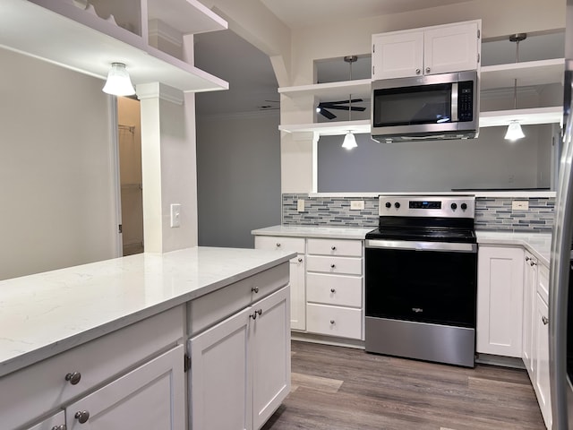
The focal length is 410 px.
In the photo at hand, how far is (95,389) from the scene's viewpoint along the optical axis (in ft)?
3.31

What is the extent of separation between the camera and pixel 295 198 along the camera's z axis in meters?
3.76

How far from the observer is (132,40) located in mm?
1406

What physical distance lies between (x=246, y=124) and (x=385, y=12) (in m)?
4.20

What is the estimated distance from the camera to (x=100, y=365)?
1.02 meters

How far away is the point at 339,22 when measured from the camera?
11.6 feet

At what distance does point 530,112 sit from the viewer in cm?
282

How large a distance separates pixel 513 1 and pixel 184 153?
2.71 meters

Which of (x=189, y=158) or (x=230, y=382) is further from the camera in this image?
(x=189, y=158)

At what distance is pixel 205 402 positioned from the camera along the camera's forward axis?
145cm

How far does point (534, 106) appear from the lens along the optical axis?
600cm

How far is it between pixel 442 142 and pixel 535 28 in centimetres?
346

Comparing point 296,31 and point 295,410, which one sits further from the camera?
point 296,31

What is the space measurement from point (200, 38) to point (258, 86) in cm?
189

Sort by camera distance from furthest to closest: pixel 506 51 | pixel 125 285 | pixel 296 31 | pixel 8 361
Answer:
pixel 506 51 → pixel 296 31 → pixel 125 285 → pixel 8 361

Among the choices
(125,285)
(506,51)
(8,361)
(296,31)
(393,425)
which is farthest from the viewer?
(506,51)

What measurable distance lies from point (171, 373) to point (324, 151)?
6.31 metres

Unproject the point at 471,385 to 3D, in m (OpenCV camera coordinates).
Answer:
(1.14, 1.05, 2.54)

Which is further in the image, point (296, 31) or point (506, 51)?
point (506, 51)

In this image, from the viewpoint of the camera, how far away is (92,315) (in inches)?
41.6

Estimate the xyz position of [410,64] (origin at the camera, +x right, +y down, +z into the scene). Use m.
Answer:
(0.91, -1.11, 3.03)

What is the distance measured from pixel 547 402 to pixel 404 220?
1.66 meters

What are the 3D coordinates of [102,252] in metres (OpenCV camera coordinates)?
(-1.44, 0.29, 3.24)
